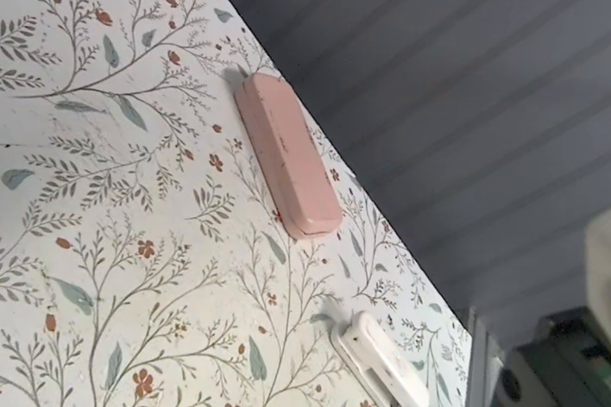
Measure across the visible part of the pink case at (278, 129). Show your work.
True size ≈ 16.4 cm
Endpoints: (257, 73), (318, 235)
Apparent size = sqrt((318 - 257)^2 + (235 - 73)^2) = 173 px
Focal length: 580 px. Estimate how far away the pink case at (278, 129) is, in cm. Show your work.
Distance from the camera = focal length * true size / apparent size = 580 * 16.4 / 173 = 55.0 cm
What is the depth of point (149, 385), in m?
0.36
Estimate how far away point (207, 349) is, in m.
0.41
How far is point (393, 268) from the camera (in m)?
0.68
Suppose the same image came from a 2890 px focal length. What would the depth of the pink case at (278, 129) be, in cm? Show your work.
Distance from the camera = focal length * true size / apparent size = 2890 * 16.4 / 173 = 274.0 cm
